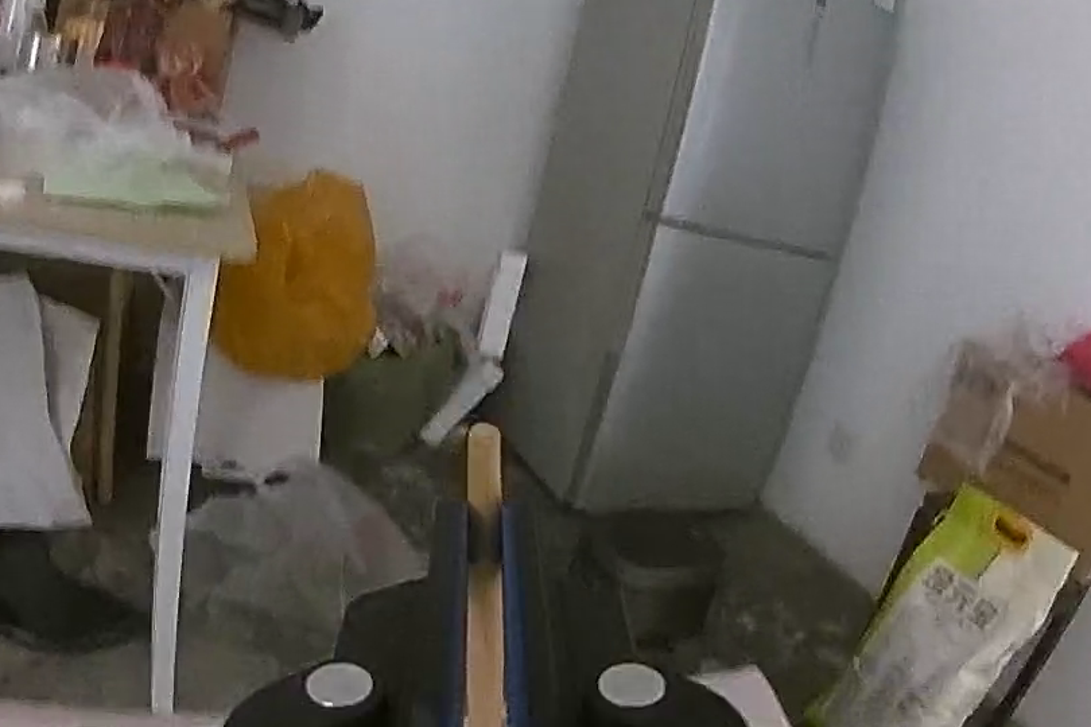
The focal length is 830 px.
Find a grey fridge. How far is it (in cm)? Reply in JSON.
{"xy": [733, 53], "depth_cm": 171.0}
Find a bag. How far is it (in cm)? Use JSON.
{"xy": [291, 314], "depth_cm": 165.0}
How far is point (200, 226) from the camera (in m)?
0.851
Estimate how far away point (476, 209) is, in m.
2.242
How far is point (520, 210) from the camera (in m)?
2.289
